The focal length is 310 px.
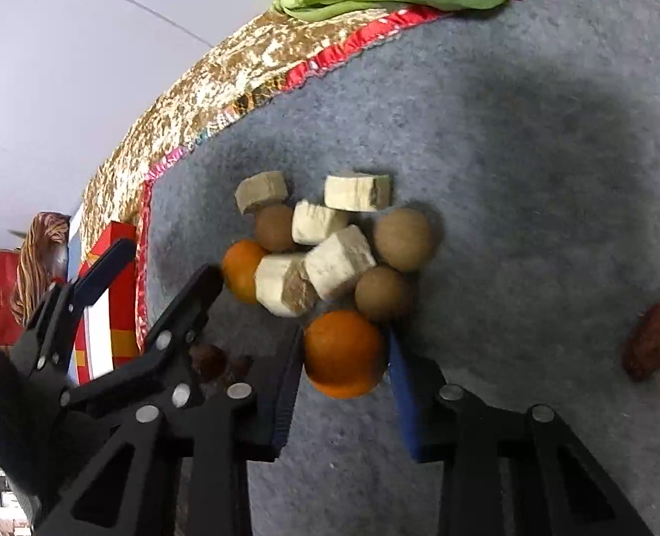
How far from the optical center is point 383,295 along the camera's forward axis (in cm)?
10.9

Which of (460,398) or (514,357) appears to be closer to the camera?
(460,398)

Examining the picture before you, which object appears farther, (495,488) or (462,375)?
(462,375)

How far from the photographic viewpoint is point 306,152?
5.87 inches

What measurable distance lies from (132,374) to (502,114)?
17.7 cm

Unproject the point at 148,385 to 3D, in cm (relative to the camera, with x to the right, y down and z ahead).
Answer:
(-7.1, 4.6, 10.2)

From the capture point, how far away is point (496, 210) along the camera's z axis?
0.10m

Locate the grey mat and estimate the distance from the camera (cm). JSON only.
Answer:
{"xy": [549, 150], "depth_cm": 8.7}

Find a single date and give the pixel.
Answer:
(655, 340)

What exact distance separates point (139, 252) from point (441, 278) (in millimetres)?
273

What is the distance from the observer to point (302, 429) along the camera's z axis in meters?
0.14

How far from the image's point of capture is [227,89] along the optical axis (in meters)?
0.20

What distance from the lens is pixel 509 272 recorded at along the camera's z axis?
0.10 m

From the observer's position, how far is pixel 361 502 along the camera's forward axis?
4.38 inches

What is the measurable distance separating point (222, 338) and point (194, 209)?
0.292 ft

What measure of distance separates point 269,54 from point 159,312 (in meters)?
0.21

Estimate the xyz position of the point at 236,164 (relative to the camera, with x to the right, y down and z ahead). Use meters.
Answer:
(-0.058, -0.063, 0.178)

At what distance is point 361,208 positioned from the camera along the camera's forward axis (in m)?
0.12
